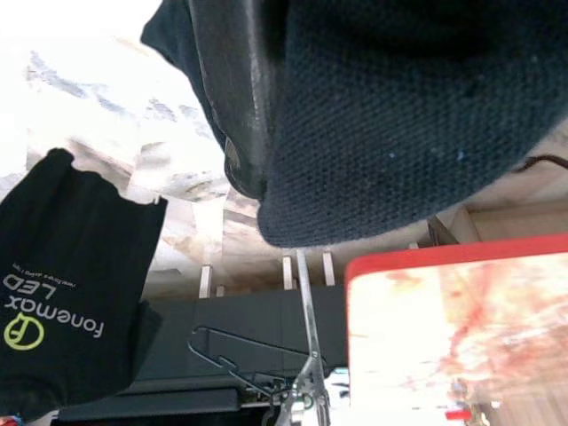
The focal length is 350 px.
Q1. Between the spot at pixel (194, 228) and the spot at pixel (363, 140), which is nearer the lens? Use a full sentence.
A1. Between the spot at pixel (363, 140) and the spot at pixel (194, 228), the lens is nearest to the spot at pixel (363, 140).

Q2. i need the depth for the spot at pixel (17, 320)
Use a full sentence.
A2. Relative to the camera, the spot at pixel (17, 320) sits at a depth of 75.0 cm.

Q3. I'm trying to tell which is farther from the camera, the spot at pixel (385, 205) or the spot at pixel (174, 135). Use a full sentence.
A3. Seen from the camera, of the spot at pixel (385, 205) and the spot at pixel (174, 135) the further one is the spot at pixel (174, 135).

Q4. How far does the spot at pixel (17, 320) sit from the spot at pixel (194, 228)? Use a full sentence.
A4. Going straight from the spot at pixel (194, 228) to the spot at pixel (17, 320) covers 84.0 cm.

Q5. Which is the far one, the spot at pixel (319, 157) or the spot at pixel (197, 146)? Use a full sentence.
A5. Checking the spot at pixel (319, 157) against the spot at pixel (197, 146), the farther from the camera turns out to be the spot at pixel (197, 146).

